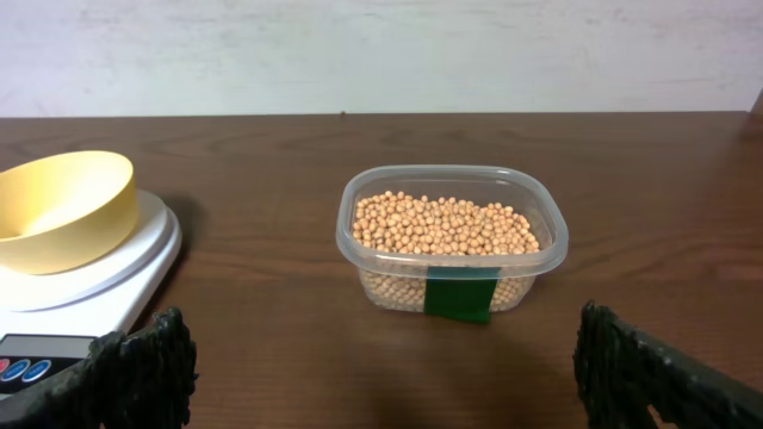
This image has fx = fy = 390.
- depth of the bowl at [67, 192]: 33.1 cm.
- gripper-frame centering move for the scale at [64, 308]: 22.9 cm left; 10.9 cm down.
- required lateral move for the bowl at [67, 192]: Left.
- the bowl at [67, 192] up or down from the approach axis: Down.
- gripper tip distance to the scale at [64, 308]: 29.6 cm.
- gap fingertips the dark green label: 18.9 cm.
